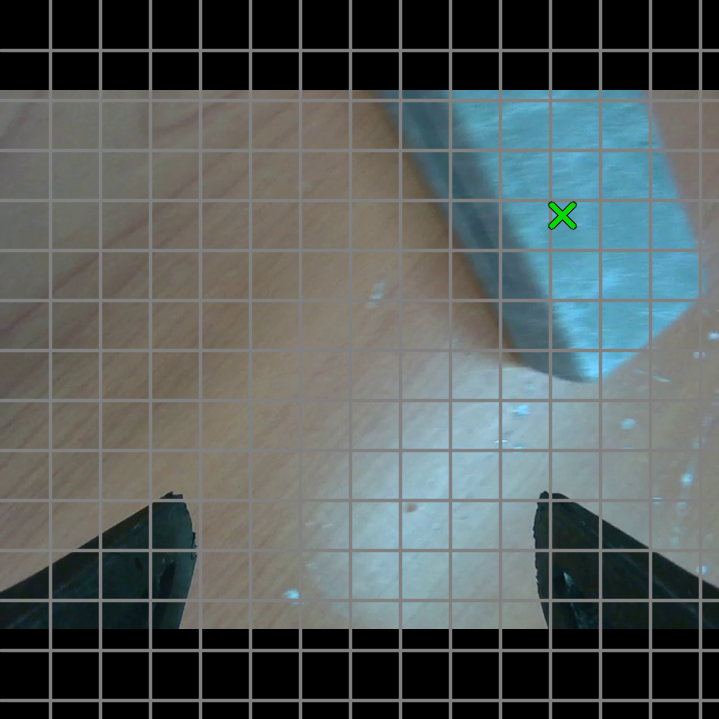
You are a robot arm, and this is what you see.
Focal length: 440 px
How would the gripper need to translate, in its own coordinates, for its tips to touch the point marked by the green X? 2.4in right, 2.2in up, 2.8in forward.
